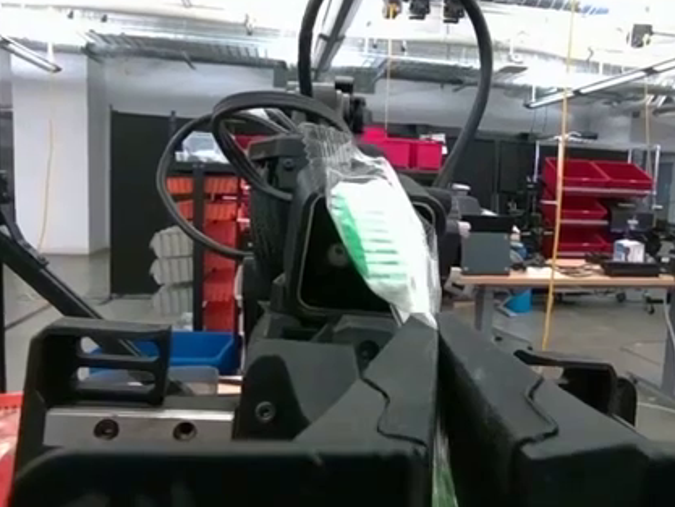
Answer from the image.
### Depth estimate for the spot at [596, 135], please. Report lengths in centimeters.
493 cm.

### 3.6 cm — is the spot at [513, 389] closer than that to the camera? Reply YES or NO.
NO.

### Work out whether the spot at [107, 49] or the spot at [462, 355] is the more distant one.
The spot at [107, 49].

### Depth ordering question: the spot at [649, 371] in front of the spot at [505, 166] relative to the camera? Reply YES or NO.
YES.

### Find the real distance, not the image one, between the spot at [513, 389] and the spot at [170, 300]. Report lengths in centimeters.
270 cm.

### Find the distance between the spot at [170, 300] and the camera. Report lengths in centimeters.
263 cm.

